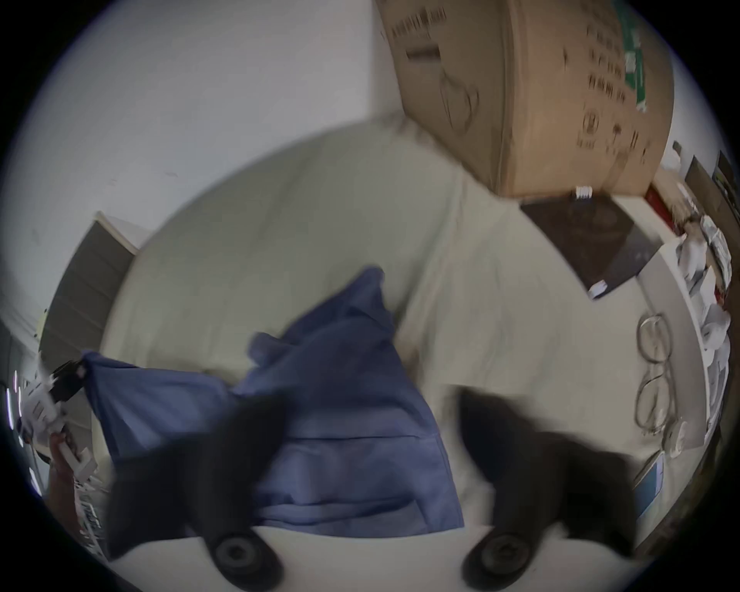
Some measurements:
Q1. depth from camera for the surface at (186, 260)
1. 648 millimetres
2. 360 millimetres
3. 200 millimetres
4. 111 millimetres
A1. 2

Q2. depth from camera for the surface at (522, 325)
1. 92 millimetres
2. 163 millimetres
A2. 2

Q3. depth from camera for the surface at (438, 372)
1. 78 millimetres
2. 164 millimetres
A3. 2

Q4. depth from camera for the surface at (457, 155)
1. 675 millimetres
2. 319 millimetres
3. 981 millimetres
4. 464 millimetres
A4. 2

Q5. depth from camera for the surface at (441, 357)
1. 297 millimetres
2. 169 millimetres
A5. 2

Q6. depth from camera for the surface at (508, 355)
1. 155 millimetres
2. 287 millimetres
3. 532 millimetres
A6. 1

